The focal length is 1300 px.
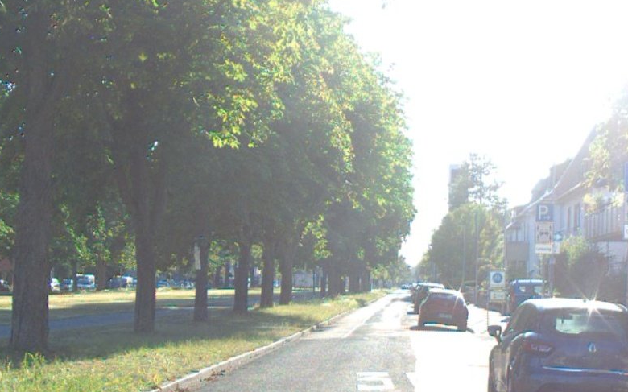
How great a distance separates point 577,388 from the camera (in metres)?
14.4

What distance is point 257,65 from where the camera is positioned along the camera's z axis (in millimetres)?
32394

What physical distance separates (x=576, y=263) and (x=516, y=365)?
35961mm

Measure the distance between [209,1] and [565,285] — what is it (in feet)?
115

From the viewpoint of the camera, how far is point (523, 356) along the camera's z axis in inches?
578

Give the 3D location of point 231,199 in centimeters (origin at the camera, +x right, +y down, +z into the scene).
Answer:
(-257, 9, 4063)

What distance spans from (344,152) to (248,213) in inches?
218

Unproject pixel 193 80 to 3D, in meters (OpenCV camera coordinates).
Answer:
(-2.33, -2.12, 25.39)

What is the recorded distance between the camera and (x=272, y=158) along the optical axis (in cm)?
3977

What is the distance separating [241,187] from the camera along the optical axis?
1615 inches

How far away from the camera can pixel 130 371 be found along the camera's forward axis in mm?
22223

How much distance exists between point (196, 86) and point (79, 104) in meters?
6.29

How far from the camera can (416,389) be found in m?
21.2

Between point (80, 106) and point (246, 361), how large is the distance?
853 cm

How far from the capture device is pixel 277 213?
52404 millimetres

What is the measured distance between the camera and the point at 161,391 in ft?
63.0

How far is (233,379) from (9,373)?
5104 mm

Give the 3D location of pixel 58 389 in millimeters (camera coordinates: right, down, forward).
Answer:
(-3445, 2483, 17405)
